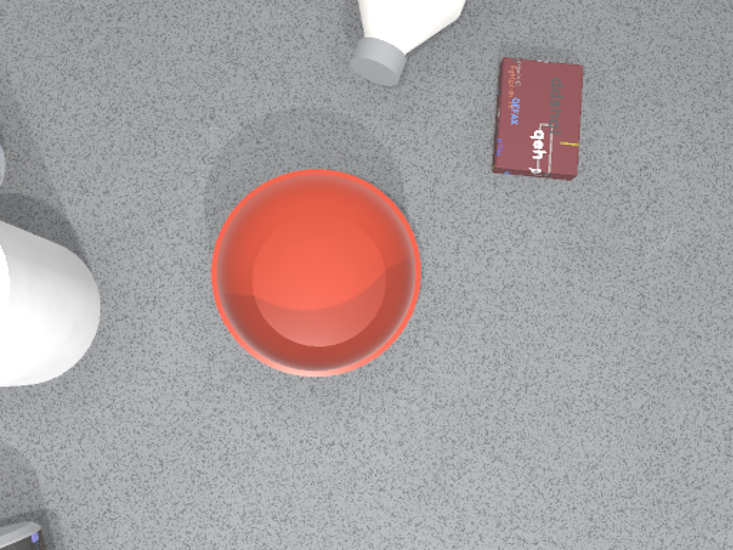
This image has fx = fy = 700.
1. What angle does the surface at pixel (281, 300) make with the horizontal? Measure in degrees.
0
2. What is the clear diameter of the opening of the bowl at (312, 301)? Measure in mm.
107
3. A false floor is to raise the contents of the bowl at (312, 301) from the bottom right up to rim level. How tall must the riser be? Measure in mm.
39
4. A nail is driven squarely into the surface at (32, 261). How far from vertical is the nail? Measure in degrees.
90
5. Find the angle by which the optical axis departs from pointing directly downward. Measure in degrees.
7
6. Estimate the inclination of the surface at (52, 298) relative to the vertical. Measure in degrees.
0
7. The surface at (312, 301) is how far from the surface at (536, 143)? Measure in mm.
165
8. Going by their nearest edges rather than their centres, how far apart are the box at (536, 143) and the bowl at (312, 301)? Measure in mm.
72
